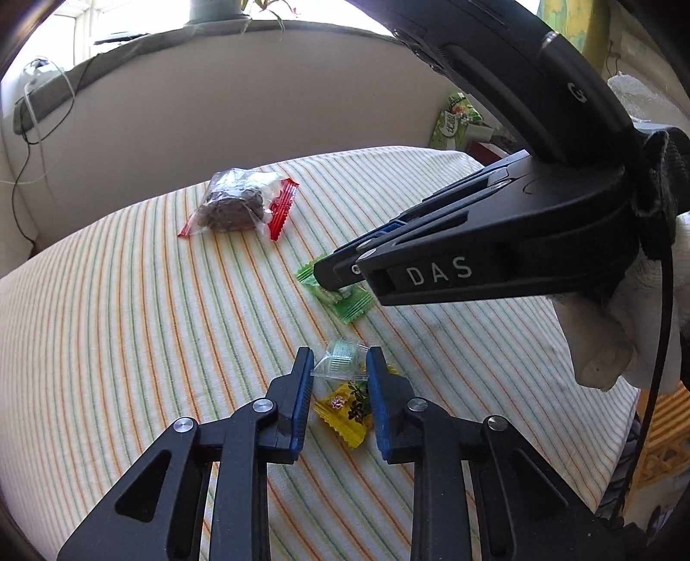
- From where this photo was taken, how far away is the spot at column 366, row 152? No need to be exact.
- around 28 centimetres
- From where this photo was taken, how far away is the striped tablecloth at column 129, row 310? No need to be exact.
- around 13 centimetres
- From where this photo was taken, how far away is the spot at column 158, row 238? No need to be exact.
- around 16 centimetres
